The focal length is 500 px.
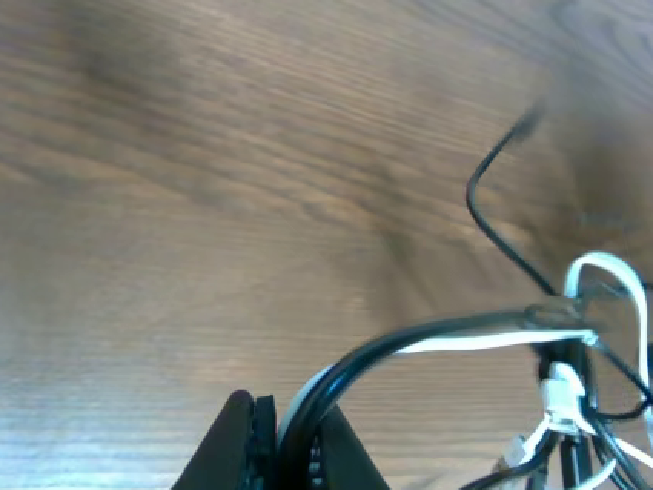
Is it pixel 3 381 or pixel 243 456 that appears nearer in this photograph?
pixel 243 456

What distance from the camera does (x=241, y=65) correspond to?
1.108 feet

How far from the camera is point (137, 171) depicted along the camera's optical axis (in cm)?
29.1

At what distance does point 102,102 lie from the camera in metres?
0.28

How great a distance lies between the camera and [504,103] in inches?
18.95

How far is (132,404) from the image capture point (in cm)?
27.4

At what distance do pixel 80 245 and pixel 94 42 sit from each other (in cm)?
12.3

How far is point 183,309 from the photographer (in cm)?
29.5

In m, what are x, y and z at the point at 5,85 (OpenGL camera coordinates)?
(-0.177, 0.088, -0.257)

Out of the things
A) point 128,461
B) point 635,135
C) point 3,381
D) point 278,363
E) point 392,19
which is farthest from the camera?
point 635,135

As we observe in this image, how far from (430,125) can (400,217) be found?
89mm

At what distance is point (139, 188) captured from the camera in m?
0.29

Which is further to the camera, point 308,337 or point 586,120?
point 586,120

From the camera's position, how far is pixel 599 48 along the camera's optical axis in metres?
0.58

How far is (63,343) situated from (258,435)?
0.730 ft

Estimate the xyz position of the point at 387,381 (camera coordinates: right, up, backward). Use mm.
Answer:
(44, -100, -370)

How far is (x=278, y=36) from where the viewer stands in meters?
0.36

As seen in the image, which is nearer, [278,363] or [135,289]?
[135,289]

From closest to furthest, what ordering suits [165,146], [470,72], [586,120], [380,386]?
[165,146] → [380,386] → [470,72] → [586,120]

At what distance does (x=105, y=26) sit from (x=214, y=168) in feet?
0.35

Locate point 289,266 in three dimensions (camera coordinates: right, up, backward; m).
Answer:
(-0.026, -0.015, -0.338)

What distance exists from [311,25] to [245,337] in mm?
234

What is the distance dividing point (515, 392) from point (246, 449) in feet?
1.36
